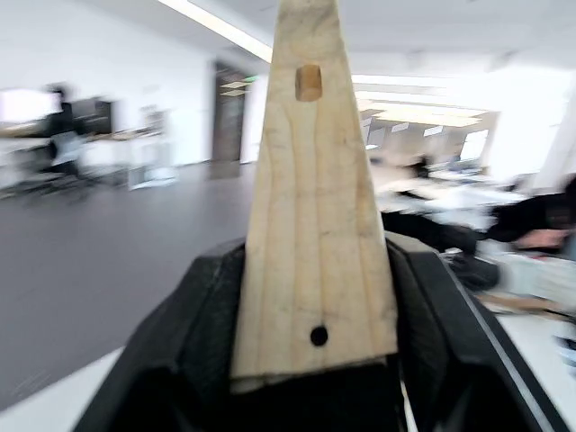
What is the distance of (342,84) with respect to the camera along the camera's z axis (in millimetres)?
110

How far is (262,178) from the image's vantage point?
0.304 feet

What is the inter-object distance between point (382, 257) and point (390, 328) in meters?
0.018

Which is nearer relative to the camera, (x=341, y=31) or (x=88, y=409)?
(x=88, y=409)

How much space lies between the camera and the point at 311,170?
0.305 ft

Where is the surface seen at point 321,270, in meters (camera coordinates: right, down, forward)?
(0.006, 0.011, 0.074)

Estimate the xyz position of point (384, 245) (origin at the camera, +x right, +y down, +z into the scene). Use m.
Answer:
(0.023, 0.004, 0.076)

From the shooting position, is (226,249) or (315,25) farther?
(315,25)

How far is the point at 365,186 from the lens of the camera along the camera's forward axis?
0.087 meters

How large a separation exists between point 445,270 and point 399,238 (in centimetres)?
1.8

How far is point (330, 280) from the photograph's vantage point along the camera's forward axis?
73mm

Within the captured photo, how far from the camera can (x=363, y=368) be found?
0.063 meters

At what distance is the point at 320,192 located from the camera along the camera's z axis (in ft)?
0.290

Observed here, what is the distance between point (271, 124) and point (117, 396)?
91 millimetres

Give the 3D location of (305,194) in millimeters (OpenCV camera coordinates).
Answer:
(1, -11, 88)

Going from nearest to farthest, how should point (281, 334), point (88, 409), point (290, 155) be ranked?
point (88, 409) → point (281, 334) → point (290, 155)

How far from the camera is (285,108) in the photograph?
0.348 feet

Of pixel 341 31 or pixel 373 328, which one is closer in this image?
pixel 373 328

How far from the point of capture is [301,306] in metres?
0.071

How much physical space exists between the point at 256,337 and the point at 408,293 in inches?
1.52

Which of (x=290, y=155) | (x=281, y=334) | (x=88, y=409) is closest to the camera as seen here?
(x=88, y=409)
